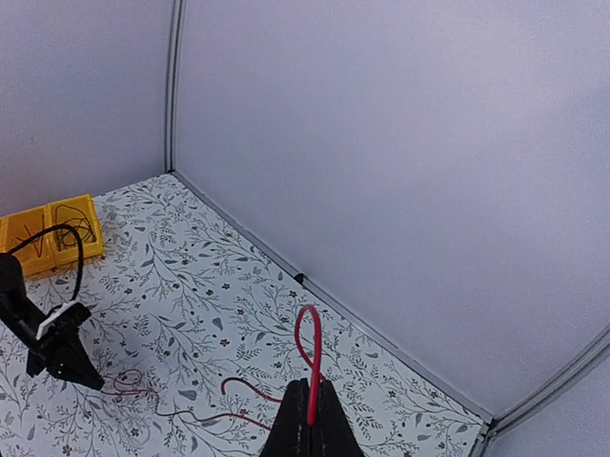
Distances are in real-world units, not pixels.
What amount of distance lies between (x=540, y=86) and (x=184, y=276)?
28.91 inches

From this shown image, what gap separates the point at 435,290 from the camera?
54.4 cm

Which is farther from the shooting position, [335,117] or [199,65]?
[199,65]

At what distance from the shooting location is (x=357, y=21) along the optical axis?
463 millimetres

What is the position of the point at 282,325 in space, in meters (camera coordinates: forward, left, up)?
(0.629, 0.047, -0.197)

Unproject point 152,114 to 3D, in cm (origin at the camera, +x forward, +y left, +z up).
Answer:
(89.3, 47.5, 34.7)

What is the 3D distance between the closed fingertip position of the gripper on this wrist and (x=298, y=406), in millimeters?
18

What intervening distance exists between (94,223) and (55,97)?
37.1 centimetres

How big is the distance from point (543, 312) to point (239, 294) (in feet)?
1.906

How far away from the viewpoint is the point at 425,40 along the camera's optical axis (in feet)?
1.334

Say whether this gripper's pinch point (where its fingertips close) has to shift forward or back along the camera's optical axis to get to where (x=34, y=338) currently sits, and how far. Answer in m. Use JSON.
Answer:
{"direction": "forward", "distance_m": 0.214}

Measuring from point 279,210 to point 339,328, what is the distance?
29.7 cm

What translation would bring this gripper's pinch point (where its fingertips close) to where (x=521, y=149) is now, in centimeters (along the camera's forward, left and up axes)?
(28.0, -29.7, 16.0)

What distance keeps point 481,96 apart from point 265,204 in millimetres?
532

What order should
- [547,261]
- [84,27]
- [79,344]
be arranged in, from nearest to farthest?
[79,344] → [547,261] → [84,27]

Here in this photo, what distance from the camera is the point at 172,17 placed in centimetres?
74.5

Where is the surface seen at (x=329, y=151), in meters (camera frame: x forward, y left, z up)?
(0.598, -0.043, 0.140)

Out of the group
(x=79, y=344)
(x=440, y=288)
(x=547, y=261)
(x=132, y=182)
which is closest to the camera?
(x=79, y=344)

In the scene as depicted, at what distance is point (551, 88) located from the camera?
0.315m

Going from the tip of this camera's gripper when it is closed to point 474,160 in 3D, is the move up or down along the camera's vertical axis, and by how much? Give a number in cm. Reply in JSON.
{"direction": "up", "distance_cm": 14.9}

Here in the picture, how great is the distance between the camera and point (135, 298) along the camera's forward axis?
1.942 ft

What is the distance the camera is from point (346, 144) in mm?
568

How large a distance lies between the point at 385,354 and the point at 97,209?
815 mm

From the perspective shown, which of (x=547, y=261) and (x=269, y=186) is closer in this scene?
(x=547, y=261)

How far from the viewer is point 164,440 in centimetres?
39.2

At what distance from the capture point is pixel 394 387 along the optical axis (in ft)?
1.820

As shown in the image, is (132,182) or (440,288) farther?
(132,182)
